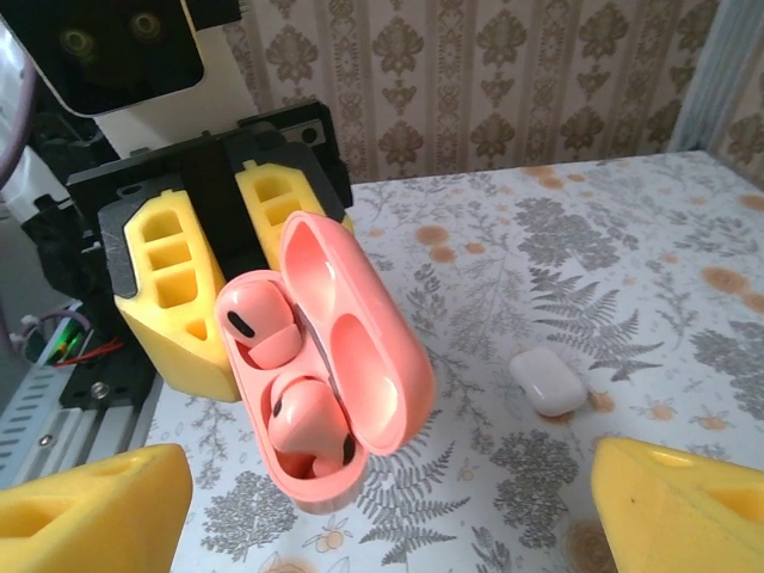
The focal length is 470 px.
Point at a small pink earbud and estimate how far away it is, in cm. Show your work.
Location: (308, 424)
Edges: (287, 386), (330, 473)
Apparent size = √((330 - 287)² + (473 - 386)²) = 97 px
Actual size ≈ 1.9 cm
Distance = focal length · actual size / apparent size = 470 · 1.9 / 97 = 9.2 cm
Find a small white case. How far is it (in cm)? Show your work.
Location: (555, 390)
Edges: (528, 351), (569, 411)
Apparent size = √((569 - 528)² + (411 - 351)²) = 73 px
Actual size ≈ 5.7 cm
Distance = focal length · actual size / apparent size = 470 · 5.7 / 73 = 36.7 cm
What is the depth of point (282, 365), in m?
0.107
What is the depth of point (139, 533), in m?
0.076
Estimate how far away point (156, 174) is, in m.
0.157
